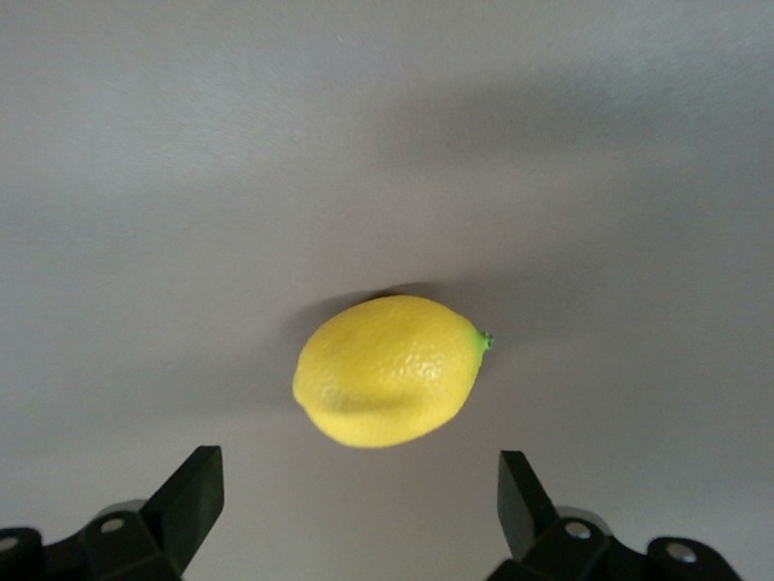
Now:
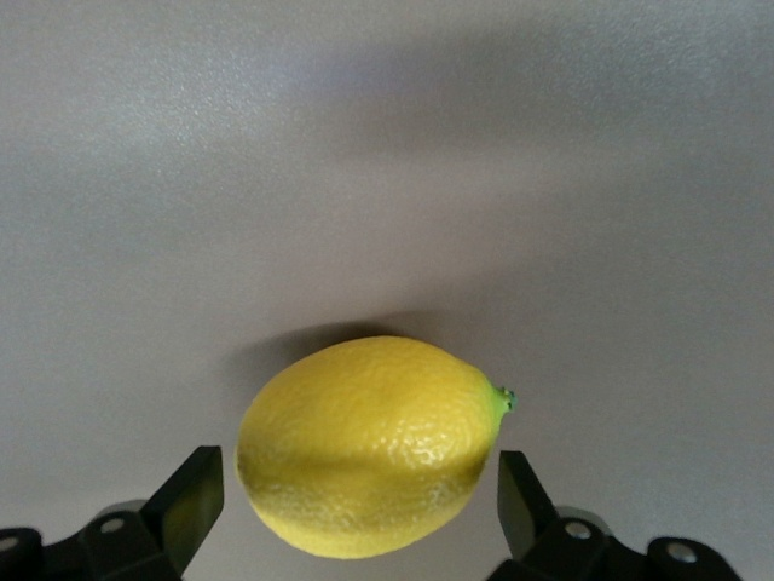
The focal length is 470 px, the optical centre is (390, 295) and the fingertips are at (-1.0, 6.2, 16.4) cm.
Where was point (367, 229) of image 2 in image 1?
[388, 221]
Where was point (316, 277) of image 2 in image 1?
[351, 257]
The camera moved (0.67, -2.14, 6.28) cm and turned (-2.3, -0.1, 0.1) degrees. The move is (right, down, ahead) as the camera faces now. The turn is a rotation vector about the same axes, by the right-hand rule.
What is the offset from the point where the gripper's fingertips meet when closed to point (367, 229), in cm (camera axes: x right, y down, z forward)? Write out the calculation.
Match in image 1: (388, 221)
Lens distortion: small
Corrected for the turn = (388, 221) rotated by (2.3, 0.1, -0.1) degrees = (389, 202)
Shift in y = 202 - 229 = -27 px
Pixels from centre = 202 - 295 = -93 px
Depth = (focal length · move down - pixels from centre · move ahead) / shift = (470 · (-2.14) - (-93) · 6.28) / (-27) = (-1005.8 - (-584.04)) / (-27) = -421.76 / (-27) = 15.6 cm
Right of the camera = (x - centre x) · depth / focal length = (367 - 390) · 15.6 / 470 = -0.8 cm
Down from the camera = (y - centre y) · depth / focal length = (229 - 295) · 15.6 / 470 = -2.2 cm
From the fingertips = (right, down, depth) - fingertips = (-0.8, -2.2, 15.6) - (-1.0, 6.2, 16.4) = (0.2, -8.4, -0.8) cm
Between the fingers? no
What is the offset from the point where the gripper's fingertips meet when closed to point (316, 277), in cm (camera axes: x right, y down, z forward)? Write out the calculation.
Match in image 1: (351, 257)
Lens distortion: small
Corrected for the turn = (351, 257) rotated by (2.3, 0.1, -0.1) degrees = (352, 238)
Shift in y = 238 - 277 = -39 px
Pixels from centre = 238 - 295 = -57 px
Depth = (focal length · move down - pixels from centre · move ahead) / shift = (470 · (-2.14) - (-57) · 6.28) / (-39) = (-1005.8 - (-357.96)) / (-39) = -647.84 / (-39) = 16.6 cm
Right of the camera = (x - centre x) · depth / focal length = (316 - 390) · 16.6 / 470 = -2.6 cm
Down from the camera = (y - centre y) · depth / focal length = (277 - 295) · 16.6 / 470 = -0.6 cm
From the fingertips = (right, down, depth) - fingertips = (-2.6, -0.6, 16.6) - (-1.0, 6.2, 16.4) = (-1.6, -6.8, 0.2) cm
Between the fingers? no
